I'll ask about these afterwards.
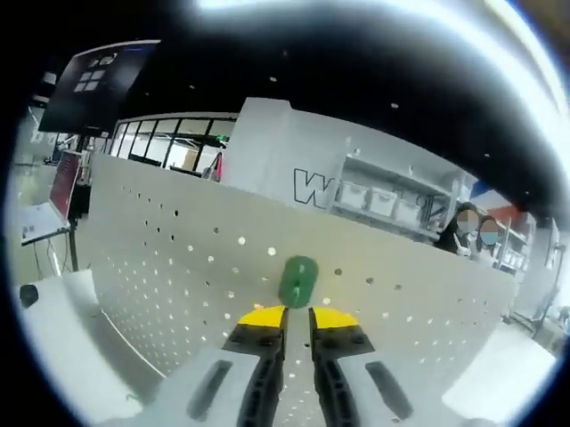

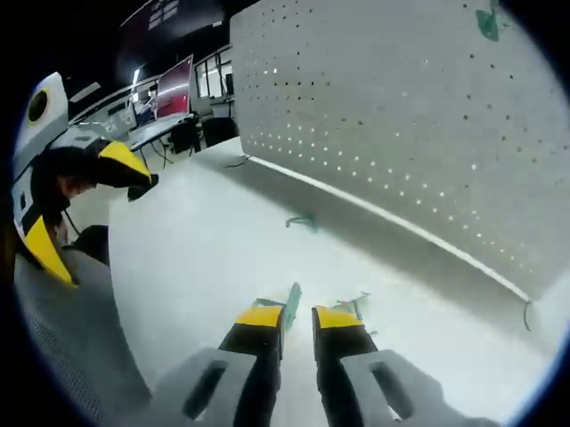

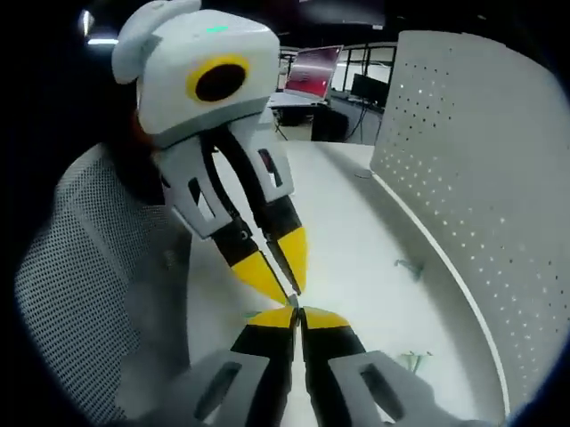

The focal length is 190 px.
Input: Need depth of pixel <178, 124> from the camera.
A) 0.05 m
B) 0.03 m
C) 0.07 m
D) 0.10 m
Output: C)
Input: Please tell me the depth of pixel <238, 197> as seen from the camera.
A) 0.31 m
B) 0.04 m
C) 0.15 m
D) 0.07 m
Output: A)
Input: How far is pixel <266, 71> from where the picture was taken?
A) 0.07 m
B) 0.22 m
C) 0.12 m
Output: A)
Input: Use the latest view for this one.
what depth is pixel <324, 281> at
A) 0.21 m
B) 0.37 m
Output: A)
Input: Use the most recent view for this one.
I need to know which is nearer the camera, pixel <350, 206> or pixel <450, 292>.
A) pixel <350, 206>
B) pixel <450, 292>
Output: B)
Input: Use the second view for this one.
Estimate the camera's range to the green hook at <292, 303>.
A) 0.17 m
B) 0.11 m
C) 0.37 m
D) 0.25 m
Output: A)
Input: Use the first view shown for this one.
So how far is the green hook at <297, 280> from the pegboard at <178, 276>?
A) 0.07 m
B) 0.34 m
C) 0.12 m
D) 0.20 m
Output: C)
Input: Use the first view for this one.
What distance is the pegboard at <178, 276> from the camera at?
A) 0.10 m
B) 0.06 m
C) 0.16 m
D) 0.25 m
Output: C)
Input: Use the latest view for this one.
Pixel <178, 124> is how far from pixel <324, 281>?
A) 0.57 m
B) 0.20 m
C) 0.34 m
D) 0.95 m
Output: B)
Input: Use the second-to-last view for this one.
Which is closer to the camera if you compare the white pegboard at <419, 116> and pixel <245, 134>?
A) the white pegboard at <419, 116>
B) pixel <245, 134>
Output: A)
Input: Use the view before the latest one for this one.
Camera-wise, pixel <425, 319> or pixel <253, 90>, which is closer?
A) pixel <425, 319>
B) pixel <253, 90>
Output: A)
